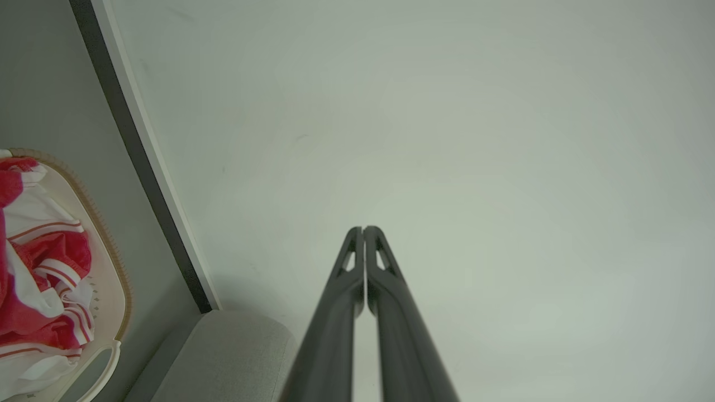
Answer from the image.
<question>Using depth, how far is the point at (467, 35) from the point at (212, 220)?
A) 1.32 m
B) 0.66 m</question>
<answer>B) 0.66 m</answer>
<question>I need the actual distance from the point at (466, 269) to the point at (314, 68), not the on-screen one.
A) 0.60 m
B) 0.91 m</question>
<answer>A) 0.60 m</answer>
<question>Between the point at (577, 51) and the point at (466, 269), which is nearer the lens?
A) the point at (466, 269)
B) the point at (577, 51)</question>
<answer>B) the point at (577, 51)</answer>
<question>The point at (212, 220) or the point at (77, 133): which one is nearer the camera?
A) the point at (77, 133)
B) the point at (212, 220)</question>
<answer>A) the point at (77, 133)</answer>
